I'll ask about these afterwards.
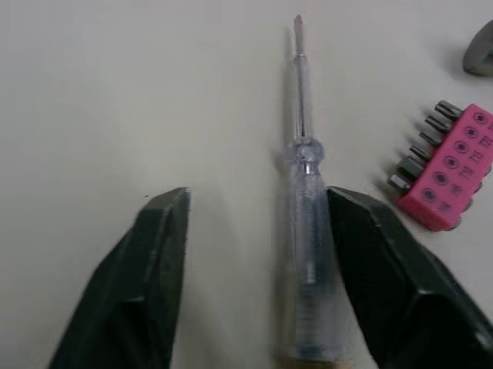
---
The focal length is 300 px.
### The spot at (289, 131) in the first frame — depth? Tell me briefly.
Roughly 0.120 metres.

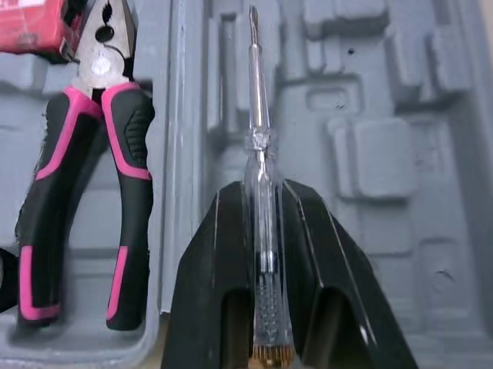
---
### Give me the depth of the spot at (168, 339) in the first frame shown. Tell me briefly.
Roughly 0.067 metres.

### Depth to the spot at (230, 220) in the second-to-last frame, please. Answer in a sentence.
The camera is 0.108 metres from the spot at (230, 220) in the second-to-last frame.

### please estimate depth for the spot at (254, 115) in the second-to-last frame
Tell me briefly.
Approximately 0.125 metres.

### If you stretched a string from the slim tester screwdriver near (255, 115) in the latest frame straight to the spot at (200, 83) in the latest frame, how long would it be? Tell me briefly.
Approximately 0.029 metres.

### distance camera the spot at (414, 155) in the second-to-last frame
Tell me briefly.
0.118 metres from the camera.

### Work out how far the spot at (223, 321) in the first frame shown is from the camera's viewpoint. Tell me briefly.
0.095 metres from the camera.

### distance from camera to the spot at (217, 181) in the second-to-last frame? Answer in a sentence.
The spot at (217, 181) in the second-to-last frame sits about 0.114 metres away.

